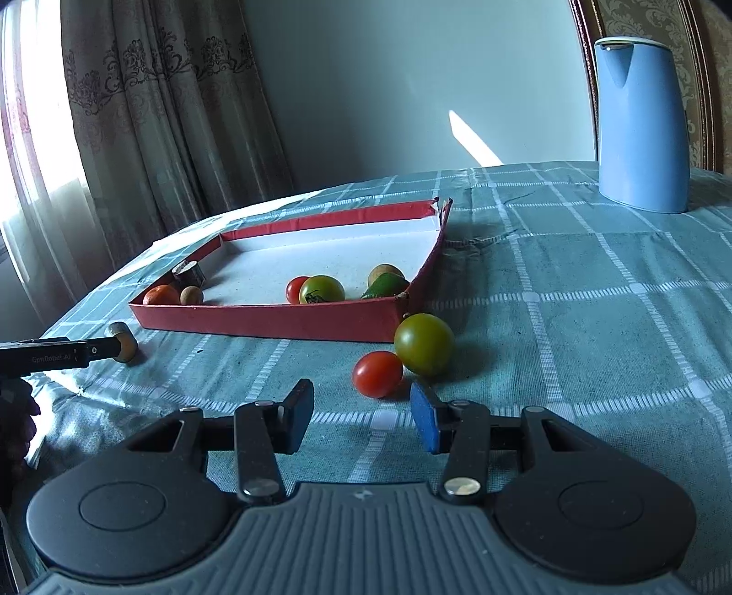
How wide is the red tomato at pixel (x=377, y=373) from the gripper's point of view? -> It measures about 27 millimetres.
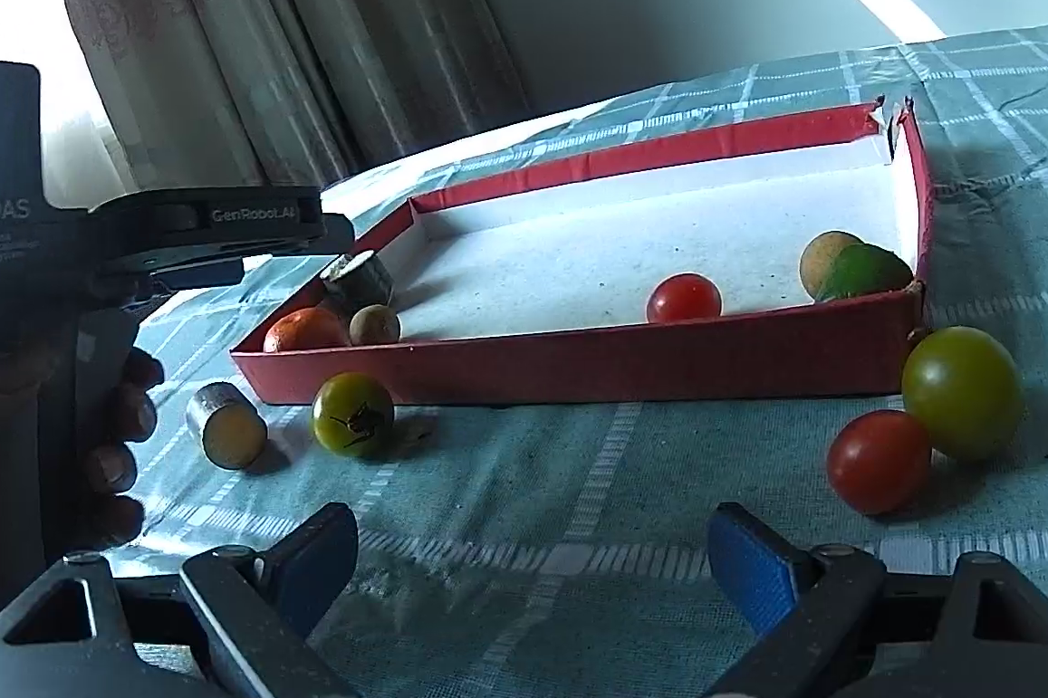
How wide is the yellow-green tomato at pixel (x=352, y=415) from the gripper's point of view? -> It measures about 33 millimetres.
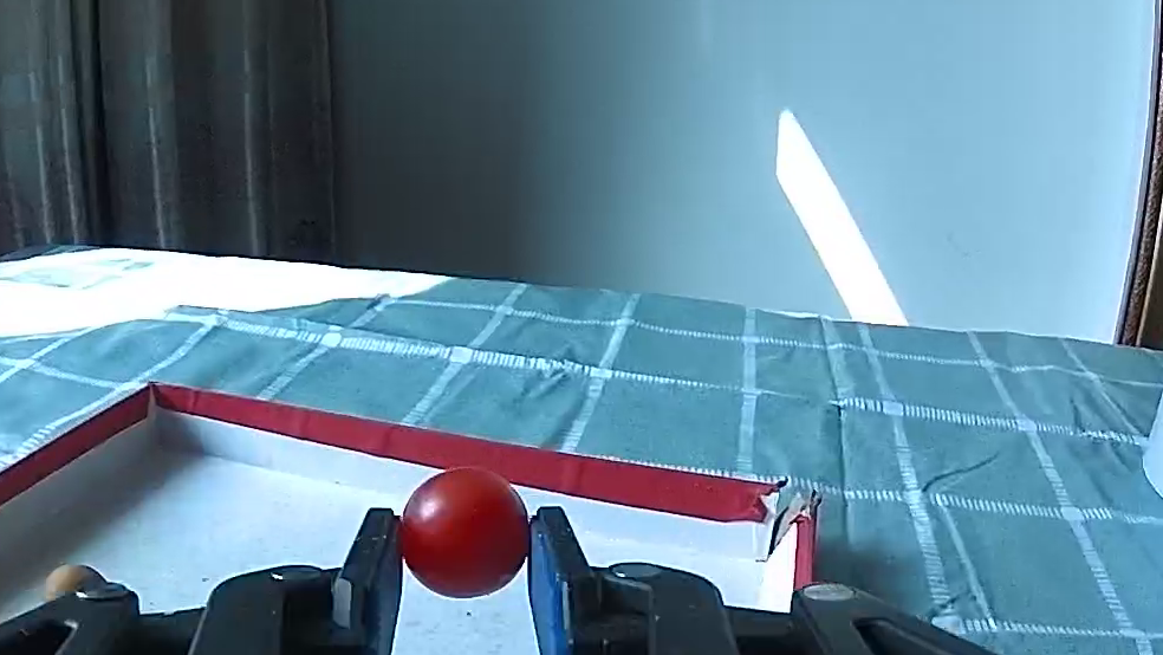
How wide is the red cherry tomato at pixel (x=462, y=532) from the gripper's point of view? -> It measures about 18 millimetres.
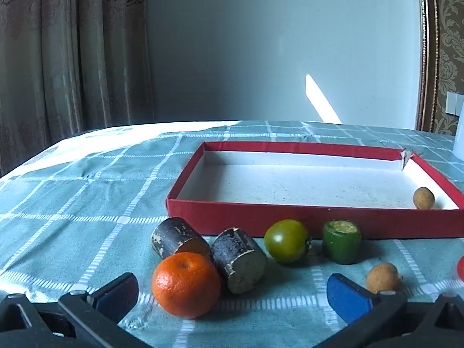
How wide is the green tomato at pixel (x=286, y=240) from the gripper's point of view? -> It measures about 33 millimetres.
